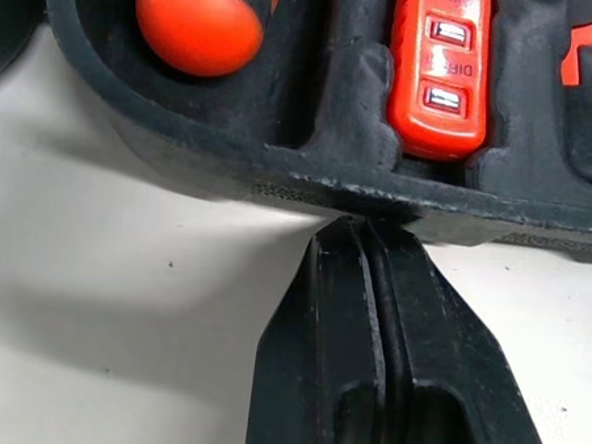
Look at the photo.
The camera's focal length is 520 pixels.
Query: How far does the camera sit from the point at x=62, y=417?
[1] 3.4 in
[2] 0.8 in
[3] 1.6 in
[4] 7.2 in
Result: [1] 3.4 in
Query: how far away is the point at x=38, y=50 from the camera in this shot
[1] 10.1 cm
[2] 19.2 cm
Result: [1] 10.1 cm
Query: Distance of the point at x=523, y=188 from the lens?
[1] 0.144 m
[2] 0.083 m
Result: [2] 0.083 m
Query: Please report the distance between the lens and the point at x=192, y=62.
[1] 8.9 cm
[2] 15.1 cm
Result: [1] 8.9 cm
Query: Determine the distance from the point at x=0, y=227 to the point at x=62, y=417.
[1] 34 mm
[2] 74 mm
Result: [1] 34 mm
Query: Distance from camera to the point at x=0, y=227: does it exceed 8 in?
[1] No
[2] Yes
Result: [1] No
